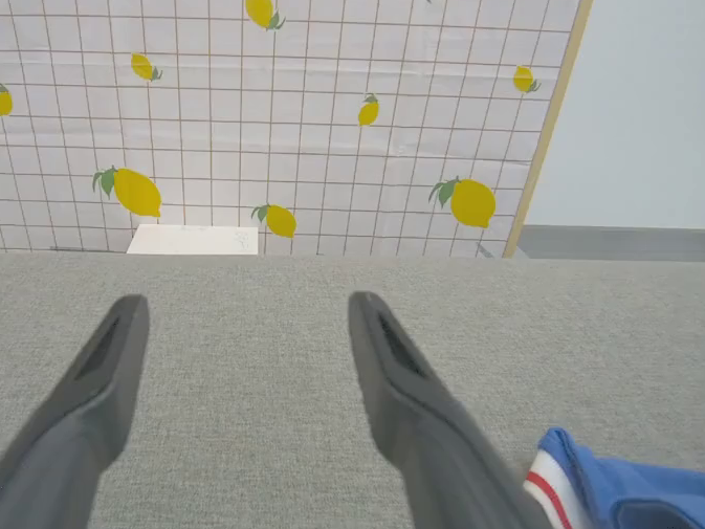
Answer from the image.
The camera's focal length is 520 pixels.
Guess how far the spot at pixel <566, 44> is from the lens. 34.0 inches
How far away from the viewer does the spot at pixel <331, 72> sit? 32.0 inches
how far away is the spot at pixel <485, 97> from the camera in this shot 34.6 inches
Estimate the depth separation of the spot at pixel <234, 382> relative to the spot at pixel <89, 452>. 7.8 inches
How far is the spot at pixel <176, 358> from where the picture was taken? 10.9 inches
